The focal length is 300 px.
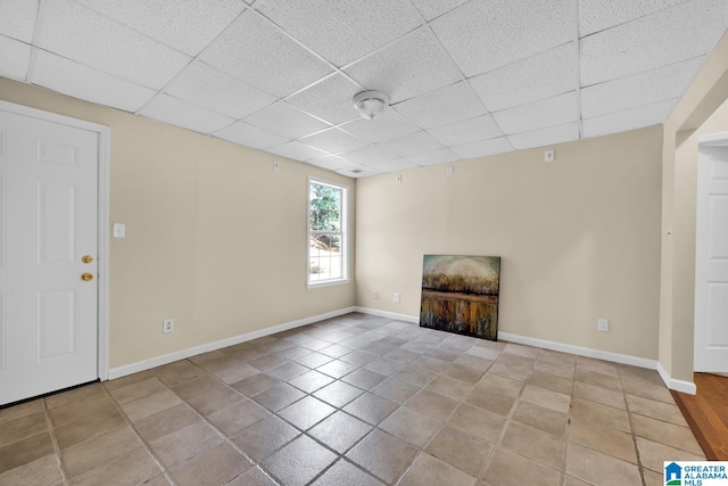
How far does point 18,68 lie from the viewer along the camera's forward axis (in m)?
2.12

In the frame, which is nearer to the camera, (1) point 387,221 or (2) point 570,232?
(2) point 570,232

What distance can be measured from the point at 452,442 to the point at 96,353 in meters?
3.08

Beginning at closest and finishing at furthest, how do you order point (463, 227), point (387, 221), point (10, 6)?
point (10, 6)
point (463, 227)
point (387, 221)

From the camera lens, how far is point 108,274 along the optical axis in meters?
2.73

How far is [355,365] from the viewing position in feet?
10.0

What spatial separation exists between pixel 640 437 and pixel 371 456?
1777 mm

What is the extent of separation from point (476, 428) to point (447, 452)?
352mm

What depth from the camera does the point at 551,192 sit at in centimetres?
360

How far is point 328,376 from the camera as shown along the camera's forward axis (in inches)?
111

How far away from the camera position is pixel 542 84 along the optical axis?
2281 mm

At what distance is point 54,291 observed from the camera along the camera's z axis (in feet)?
8.13

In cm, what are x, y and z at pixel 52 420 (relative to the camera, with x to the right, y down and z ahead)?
(-219, 125, 210)

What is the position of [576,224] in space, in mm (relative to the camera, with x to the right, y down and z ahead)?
(2451, -210, 3443)

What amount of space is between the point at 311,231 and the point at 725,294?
4.73 m

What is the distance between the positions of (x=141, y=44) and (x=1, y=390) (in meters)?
2.73

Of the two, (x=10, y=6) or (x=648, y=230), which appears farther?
(x=648, y=230)

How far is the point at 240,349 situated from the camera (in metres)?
3.49

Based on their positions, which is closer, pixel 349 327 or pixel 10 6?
pixel 10 6

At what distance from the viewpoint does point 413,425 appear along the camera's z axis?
2076 millimetres

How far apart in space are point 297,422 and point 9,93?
328 centimetres

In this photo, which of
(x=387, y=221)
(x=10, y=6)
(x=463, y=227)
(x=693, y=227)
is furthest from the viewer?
(x=387, y=221)

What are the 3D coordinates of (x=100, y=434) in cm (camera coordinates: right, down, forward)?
(-172, 125, 195)
